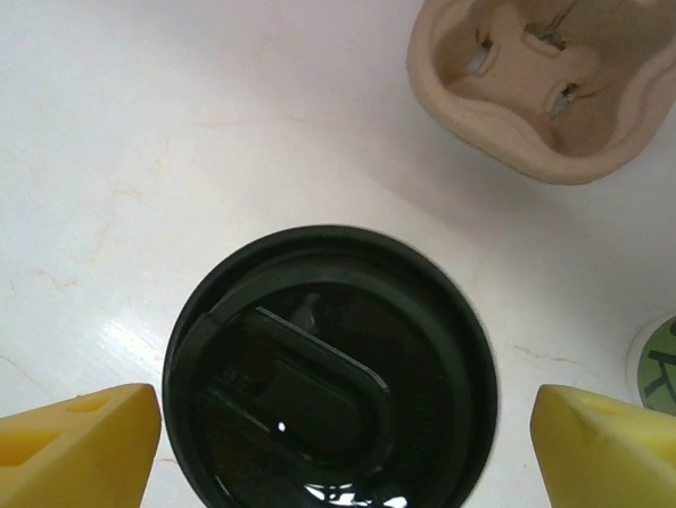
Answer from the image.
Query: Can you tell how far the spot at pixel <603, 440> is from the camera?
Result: 7.0 cm.
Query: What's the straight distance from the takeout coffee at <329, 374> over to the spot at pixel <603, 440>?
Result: 5.7 cm.
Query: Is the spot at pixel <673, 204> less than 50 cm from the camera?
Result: Yes.
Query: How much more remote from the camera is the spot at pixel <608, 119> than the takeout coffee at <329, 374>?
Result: 8.0 cm.
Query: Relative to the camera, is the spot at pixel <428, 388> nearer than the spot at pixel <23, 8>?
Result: Yes.
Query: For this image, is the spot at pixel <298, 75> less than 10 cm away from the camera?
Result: No.
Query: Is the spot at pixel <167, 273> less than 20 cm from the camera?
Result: No.
